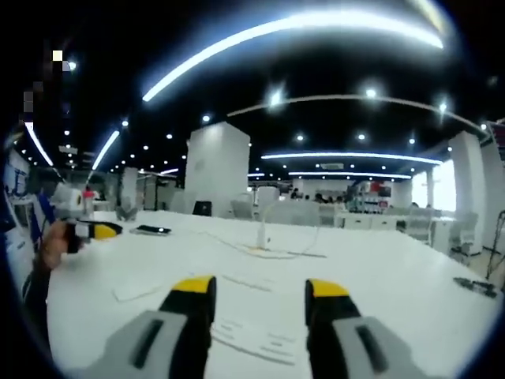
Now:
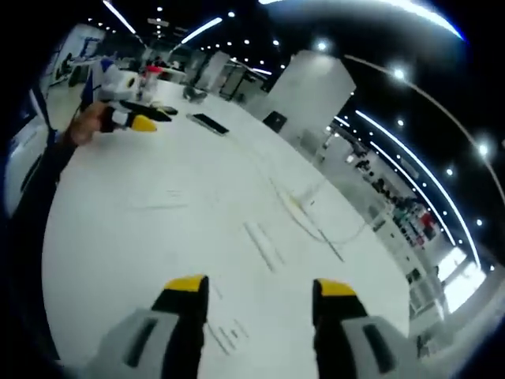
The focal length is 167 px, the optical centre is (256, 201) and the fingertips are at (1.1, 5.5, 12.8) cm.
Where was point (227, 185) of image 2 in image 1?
[192, 262]
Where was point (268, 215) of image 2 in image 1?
[238, 264]
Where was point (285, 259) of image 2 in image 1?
[273, 280]
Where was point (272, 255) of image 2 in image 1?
[261, 282]
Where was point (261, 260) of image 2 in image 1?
[253, 290]
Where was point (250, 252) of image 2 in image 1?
[241, 289]
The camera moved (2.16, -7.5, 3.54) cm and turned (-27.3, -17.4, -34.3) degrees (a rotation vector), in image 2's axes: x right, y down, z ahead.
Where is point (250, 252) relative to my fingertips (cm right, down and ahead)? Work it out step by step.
Same point in image 1: (241, 289)
Lens distortion: too large to triangulate
Estimated depth ≈ 25.7 cm
Right of the camera ≈ -1.0 cm
Down from the camera ≈ 8.1 cm
From the fingertips = (right, down, depth) - fingertips = (-1.0, 8.1, 25.7) - (1.1, 5.5, 12.8) = (-2.1, 2.6, 12.9) cm
Between the fingers? no
